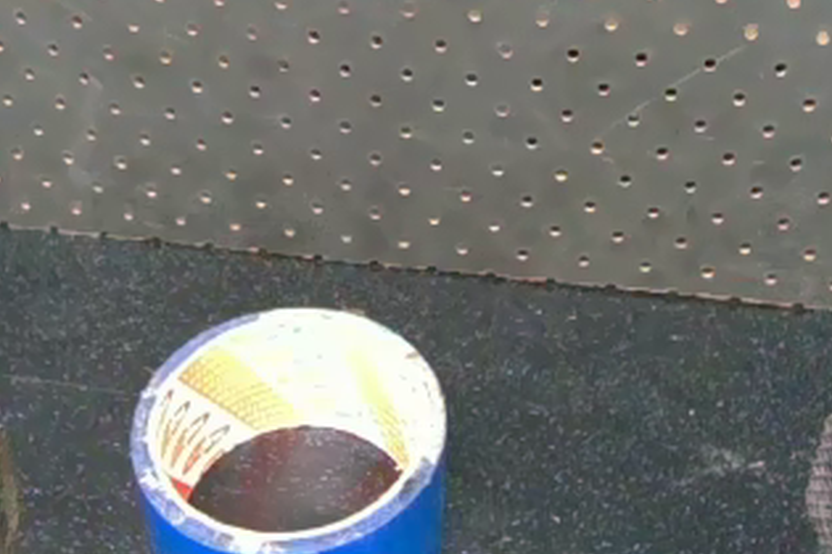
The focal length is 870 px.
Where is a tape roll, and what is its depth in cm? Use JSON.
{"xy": [289, 423], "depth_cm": 29.0}
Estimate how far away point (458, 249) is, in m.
0.374
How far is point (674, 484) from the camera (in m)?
0.279
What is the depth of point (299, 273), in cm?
38.2
